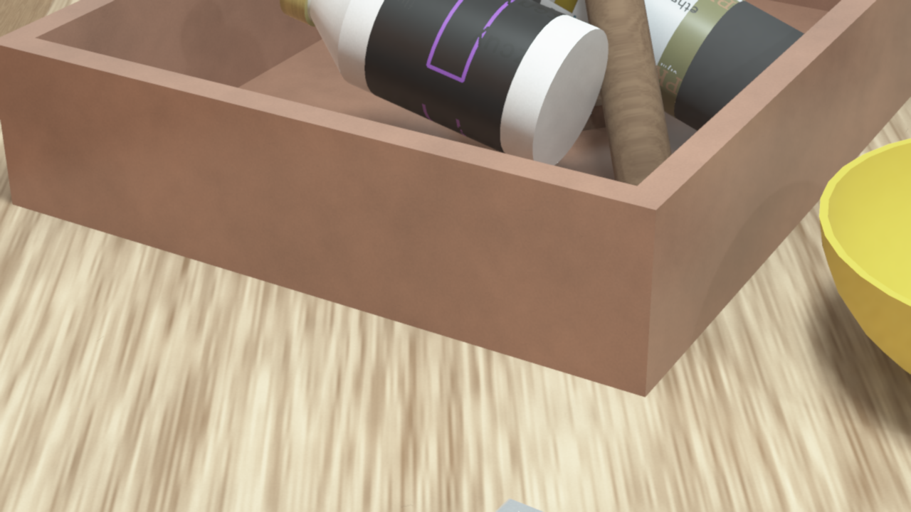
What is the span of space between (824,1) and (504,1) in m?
0.303

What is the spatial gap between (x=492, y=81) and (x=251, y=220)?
0.109 metres

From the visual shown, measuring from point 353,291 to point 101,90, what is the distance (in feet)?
0.431

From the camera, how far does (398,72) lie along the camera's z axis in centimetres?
70.4

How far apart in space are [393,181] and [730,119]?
12.7cm

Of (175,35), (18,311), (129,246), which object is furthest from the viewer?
(175,35)

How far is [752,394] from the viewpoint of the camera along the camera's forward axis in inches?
24.38

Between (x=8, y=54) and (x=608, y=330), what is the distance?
279 mm

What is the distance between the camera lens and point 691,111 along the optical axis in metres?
0.759

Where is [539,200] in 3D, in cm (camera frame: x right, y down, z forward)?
(2.9, -1.9, 60.5)

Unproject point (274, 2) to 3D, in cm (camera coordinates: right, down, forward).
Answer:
(-9.0, -12.6, 86.2)

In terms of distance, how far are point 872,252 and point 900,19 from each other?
180 millimetres

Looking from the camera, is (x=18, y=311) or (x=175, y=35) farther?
(x=175, y=35)

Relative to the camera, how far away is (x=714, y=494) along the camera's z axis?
0.568 m

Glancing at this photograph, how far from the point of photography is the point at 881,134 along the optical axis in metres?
0.810

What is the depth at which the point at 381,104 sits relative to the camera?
835 mm

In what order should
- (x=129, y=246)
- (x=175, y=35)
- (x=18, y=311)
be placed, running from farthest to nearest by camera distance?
(x=175, y=35), (x=129, y=246), (x=18, y=311)

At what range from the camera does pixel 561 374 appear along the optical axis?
24.85 inches

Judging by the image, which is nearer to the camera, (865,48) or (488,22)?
(488,22)

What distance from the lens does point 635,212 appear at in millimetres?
586

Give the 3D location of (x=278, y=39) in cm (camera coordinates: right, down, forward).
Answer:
(-8.9, -10.9, 87.4)

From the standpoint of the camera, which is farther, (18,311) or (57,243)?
(57,243)

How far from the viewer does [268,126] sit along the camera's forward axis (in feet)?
2.150
